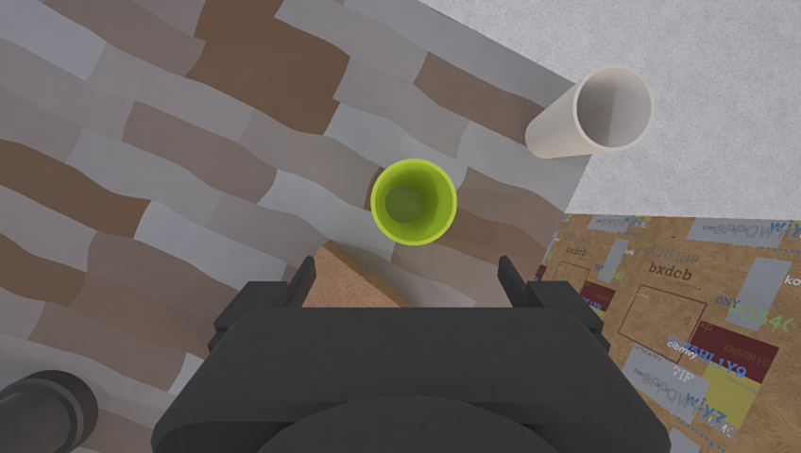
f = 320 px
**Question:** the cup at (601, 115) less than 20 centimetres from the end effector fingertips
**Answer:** no

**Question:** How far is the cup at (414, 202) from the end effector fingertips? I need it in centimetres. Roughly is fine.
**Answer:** I'd put it at 20 centimetres.

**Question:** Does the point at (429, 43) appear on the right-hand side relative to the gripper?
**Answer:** yes

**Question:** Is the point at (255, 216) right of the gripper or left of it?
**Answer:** Looks like left.

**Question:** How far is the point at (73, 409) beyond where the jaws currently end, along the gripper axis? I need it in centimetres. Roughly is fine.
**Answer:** 9 centimetres forward.

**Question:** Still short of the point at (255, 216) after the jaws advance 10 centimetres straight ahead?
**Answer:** yes

